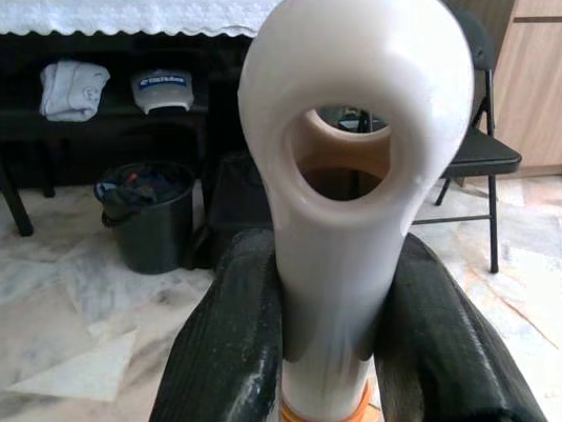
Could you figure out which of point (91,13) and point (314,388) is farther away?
point (91,13)

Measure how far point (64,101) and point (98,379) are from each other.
Estimated: 29.1 in.

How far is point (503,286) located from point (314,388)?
About 53.0 in apart.

